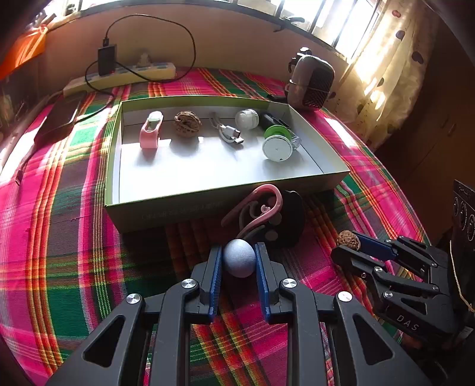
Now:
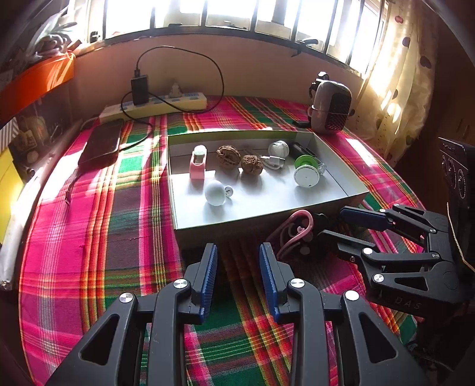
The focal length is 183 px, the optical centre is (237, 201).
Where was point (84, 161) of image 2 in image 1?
[39, 137]
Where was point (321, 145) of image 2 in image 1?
[297, 117]
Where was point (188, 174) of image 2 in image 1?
[138, 143]
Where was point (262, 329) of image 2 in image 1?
[217, 333]
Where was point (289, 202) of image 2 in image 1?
[254, 176]
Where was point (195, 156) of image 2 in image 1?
[149, 122]
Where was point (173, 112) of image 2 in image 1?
[139, 82]
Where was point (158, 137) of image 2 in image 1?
[117, 106]
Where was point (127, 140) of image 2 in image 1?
[86, 111]
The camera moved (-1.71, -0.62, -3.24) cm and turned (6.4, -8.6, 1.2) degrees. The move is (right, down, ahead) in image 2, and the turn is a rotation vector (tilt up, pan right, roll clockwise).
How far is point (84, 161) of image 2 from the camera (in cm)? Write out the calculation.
Same point in image 1: (39, 137)
Lens distortion: too large to triangulate
Depth by eye ≈ 20.1 cm
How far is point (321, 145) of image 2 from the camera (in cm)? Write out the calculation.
Same point in image 1: (297, 117)
Lens distortion: too large to triangulate
Depth by eye ≈ 27.5 cm
